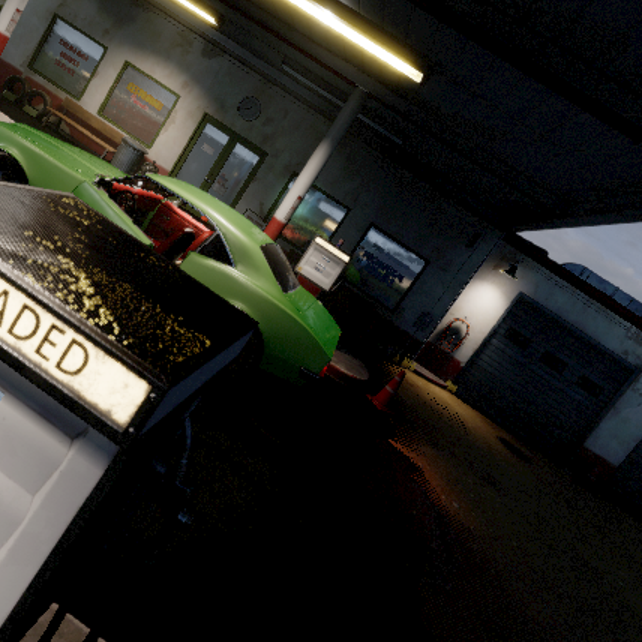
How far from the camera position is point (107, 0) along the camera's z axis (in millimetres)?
11427

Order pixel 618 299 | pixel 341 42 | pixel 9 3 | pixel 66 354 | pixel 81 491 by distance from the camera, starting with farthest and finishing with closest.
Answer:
pixel 618 299, pixel 9 3, pixel 341 42, pixel 81 491, pixel 66 354

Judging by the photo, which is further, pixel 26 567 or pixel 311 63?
pixel 311 63

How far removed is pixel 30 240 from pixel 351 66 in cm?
777

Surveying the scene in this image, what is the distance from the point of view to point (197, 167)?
472 inches

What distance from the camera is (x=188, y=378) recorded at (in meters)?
0.88

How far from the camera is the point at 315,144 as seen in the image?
11.5 metres

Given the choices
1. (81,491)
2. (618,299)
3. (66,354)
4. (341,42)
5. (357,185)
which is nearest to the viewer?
(66,354)

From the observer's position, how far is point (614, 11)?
10.5 feet

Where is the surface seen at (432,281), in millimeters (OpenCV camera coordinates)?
(2707, -1024, 11765)

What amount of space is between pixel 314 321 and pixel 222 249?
51.7 inches

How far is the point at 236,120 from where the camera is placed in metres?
11.6

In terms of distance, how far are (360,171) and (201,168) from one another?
407cm

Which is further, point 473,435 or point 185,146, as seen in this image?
point 185,146

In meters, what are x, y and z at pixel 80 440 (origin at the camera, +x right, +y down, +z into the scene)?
(-0.43, 0.21, 0.87)

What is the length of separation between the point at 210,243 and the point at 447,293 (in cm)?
793

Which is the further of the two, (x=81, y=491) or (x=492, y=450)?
(x=492, y=450)

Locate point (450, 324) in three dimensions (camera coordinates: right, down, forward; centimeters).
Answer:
(336, 3, 1267)

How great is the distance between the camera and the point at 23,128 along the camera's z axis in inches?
221

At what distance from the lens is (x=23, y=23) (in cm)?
1173

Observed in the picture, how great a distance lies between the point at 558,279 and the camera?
40.4 feet

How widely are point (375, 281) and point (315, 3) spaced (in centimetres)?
704

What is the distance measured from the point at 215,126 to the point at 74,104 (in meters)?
3.75
